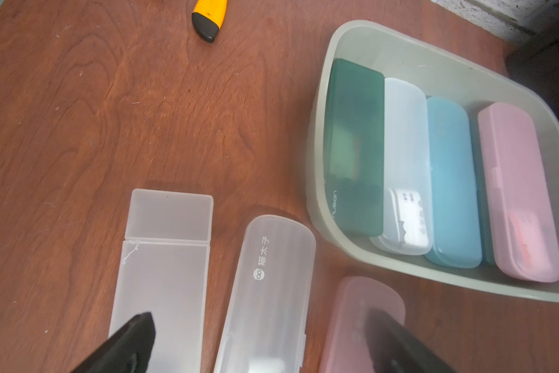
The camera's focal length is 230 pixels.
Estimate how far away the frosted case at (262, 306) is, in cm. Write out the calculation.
Actual size ~ 7.5 cm
Opposite edges: (230, 299), (306, 316)
Size in pixels = sqrt((306 - 230)**2 + (316 - 299)**2) = 78 px
Depth = focal length * actual size / size in pixels = 230 * 7.5 / 78 = 22.1 cm
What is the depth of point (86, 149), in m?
0.22
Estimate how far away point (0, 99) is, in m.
0.22
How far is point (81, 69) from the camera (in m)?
0.24
